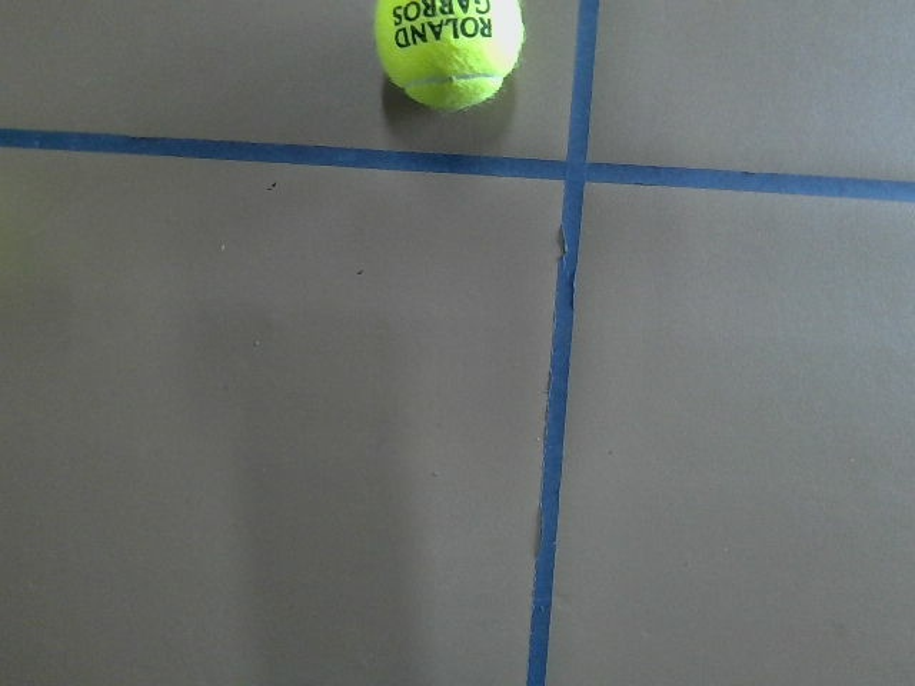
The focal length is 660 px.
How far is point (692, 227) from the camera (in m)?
0.348
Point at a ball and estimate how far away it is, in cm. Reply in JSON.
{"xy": [451, 49], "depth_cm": 28.9}
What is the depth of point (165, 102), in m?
0.353
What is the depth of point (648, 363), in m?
0.353
